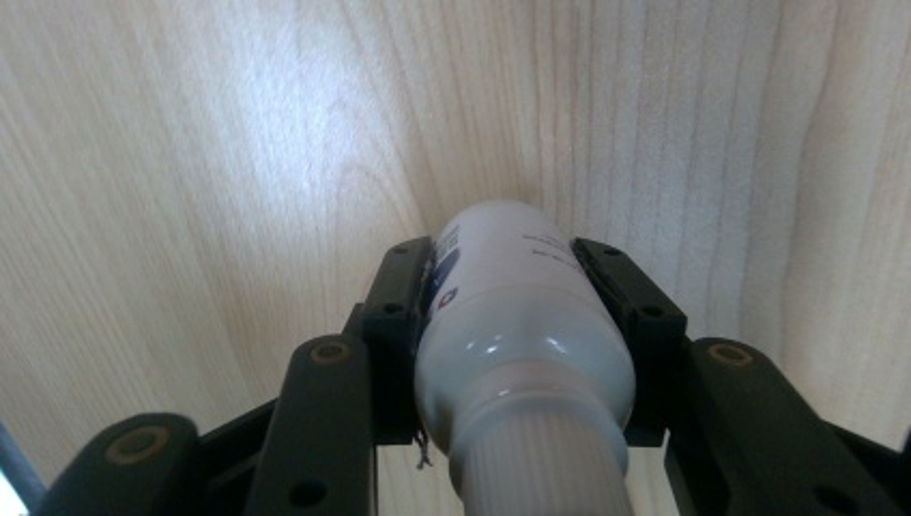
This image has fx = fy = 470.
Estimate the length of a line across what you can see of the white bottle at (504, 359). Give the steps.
Physical size ≈ 3.1 cm
Opposite edges: (417, 359), (628, 359)
Size in pixels = 628 − 417 = 211 px
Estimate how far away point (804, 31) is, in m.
0.105
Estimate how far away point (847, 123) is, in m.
0.113
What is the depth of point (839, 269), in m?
0.129
